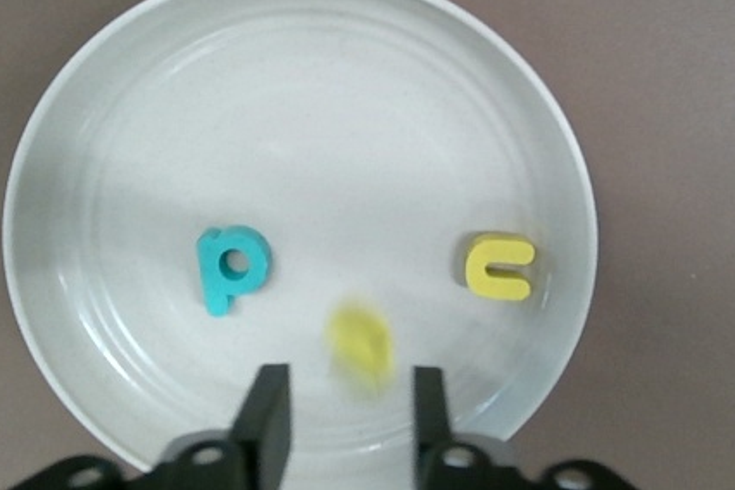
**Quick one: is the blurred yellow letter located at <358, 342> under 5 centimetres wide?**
yes

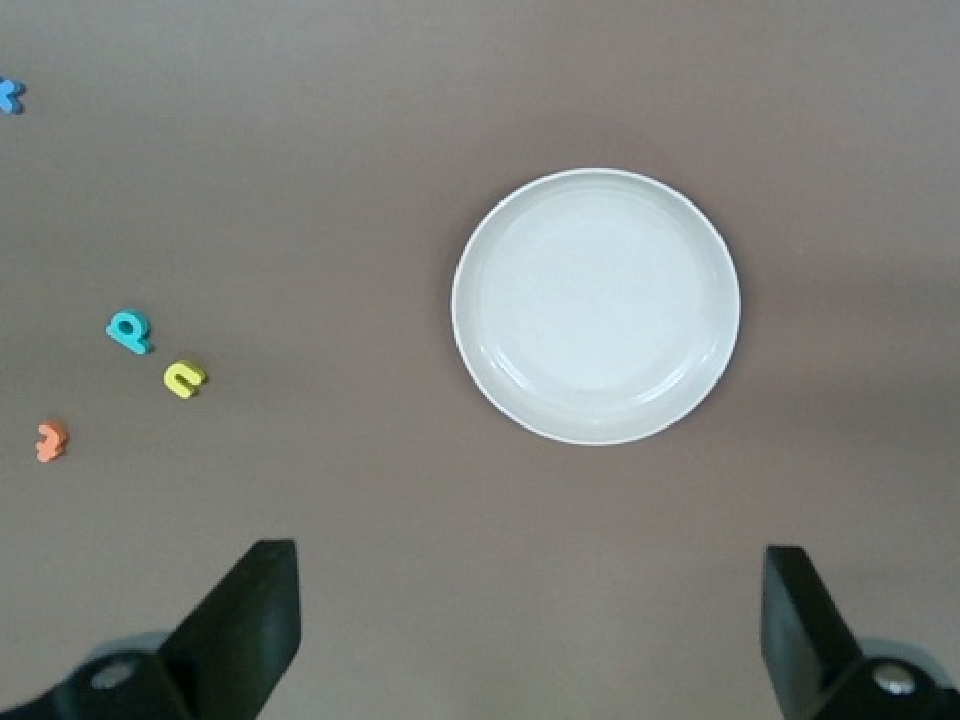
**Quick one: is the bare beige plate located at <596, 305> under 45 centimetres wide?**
yes

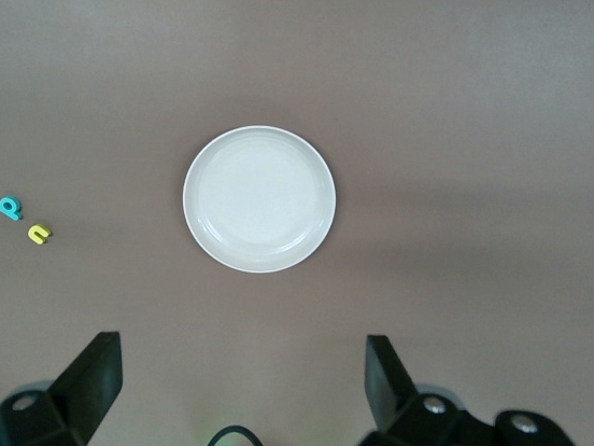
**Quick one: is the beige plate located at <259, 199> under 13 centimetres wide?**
no

